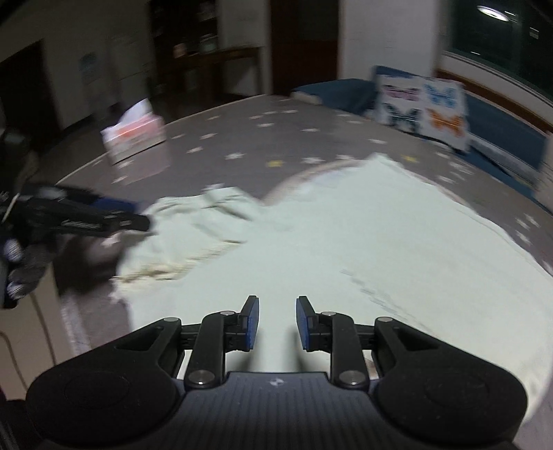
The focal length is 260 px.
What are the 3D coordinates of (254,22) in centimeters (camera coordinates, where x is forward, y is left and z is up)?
(203.2, 23.6, 234.0)

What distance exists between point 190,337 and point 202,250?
0.171m

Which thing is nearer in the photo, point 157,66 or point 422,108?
point 422,108

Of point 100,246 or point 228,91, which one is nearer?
point 100,246

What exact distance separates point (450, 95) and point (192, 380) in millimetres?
1795

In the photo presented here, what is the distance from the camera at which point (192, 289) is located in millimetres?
221

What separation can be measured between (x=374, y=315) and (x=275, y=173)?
24.2 cm

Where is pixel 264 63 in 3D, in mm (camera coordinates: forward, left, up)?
(2320, 125, 1908)

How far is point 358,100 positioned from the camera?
1558mm

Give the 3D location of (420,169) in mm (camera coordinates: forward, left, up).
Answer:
(390, -254, 124)

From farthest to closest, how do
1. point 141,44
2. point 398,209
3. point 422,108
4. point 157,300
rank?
point 141,44
point 422,108
point 398,209
point 157,300

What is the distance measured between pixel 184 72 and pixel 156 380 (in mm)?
5001

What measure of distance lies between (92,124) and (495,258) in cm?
496.7

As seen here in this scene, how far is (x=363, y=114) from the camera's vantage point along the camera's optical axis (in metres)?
1.467

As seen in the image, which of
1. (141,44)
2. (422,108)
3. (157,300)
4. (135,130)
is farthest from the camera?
(141,44)

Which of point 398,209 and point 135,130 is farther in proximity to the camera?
point 135,130

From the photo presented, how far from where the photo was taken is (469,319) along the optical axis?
7.48 inches

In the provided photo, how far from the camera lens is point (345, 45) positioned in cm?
164.4

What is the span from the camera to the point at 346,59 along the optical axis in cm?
173.4

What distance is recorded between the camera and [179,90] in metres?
3.778

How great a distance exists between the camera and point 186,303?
0.692ft

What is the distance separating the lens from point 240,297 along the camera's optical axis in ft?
0.715

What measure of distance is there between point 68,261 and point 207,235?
19.6 cm
